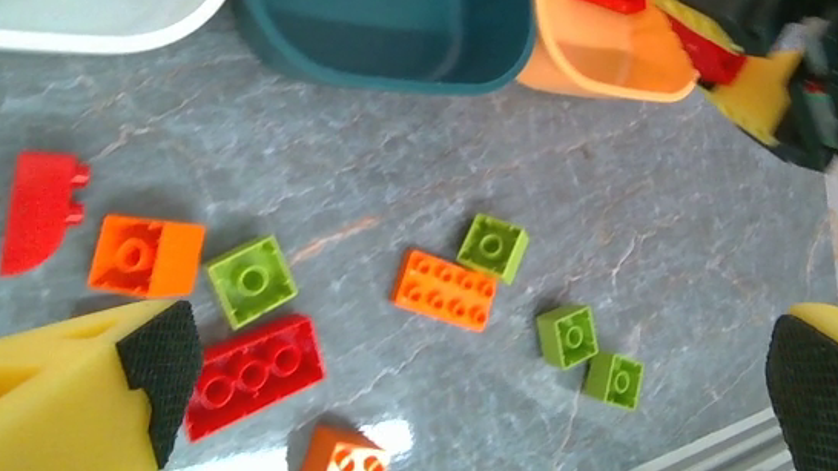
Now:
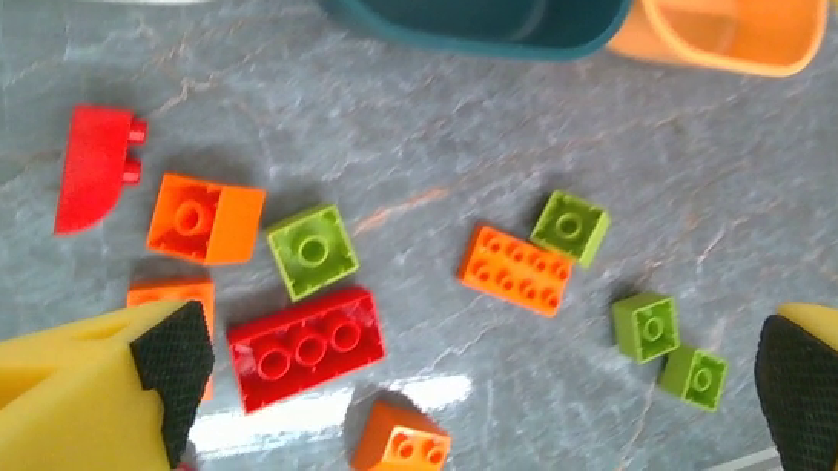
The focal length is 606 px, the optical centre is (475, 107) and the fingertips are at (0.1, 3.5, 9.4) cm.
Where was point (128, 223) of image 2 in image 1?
[68, 265]
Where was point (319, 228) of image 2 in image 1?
[257, 259]
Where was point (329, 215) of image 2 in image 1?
[267, 246]
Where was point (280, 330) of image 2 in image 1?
[222, 358]
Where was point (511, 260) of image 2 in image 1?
[440, 280]
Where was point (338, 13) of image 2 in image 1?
[270, 58]
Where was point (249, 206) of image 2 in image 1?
[190, 241]
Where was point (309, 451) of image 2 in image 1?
out of view
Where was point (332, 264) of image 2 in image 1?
[271, 292]
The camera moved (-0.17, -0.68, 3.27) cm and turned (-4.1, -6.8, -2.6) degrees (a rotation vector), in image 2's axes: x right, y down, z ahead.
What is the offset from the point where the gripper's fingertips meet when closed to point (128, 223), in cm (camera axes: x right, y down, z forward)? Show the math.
In image 1: (68, 265)
Lens distortion: small
Corrected for the turn = (68, 265) rotated by (4.1, 6.8, 2.6) degrees = (165, 195)
Parallax in x = 165 − 128 = 37 px
Pixels from centre = 165 − 475 = -310 px
Depth = (focal length × move right − pixels from centre × move ahead) ÷ parallax = (606 × (-0.17) − (-310) × 3.27) ÷ 37 = (-103.02 − (-1013.7)) ÷ 37 = 910.68 ÷ 37 = 24.6 cm
Right of the camera ≈ -14.3 cm
Down from the camera ≈ 4.7 cm
Offset = (right, down, depth) − fingertips = (-14.3, 4.7, 24.6) − (0.1, 3.5, 9.4) = (-14.4, 1.2, 15.2) cm
Is that point where the fingertips would close? no
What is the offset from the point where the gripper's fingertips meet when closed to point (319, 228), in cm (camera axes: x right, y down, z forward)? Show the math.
In image 1: (257, 259)
Lens distortion: small
Corrected for the turn = (257, 259) rotated by (4.1, 6.8, 2.6) degrees = (332, 201)
Parallax in y = 201 − 228 = -27 px
Pixels from centre = 201 − 107 = 94 px
Depth = (focal length × move down − pixels from centre × move ahead) ÷ parallax = (606 × (-0.68) − 94 × 3.27) ÷ (-27) = (-412.08 − 307.38) ÷ (-27) = -719.46 ÷ (-27) = 26.6 cm
Right of the camera = (x − centre x) × depth ÷ focal length = (319 − 475) × 26.6 ÷ 606 = -6.8 cm
Down from the camera = (y − centre y) × depth ÷ focal length = (228 − 107) × 26.6 ÷ 606 = 5.3 cm
Offset = (right, down, depth) − fingertips = (-6.8, 5.3, 26.6) − (0.1, 3.5, 9.4) = (-6.9, 1.8, 17.2) cm
Is that point where the fingertips would close? no
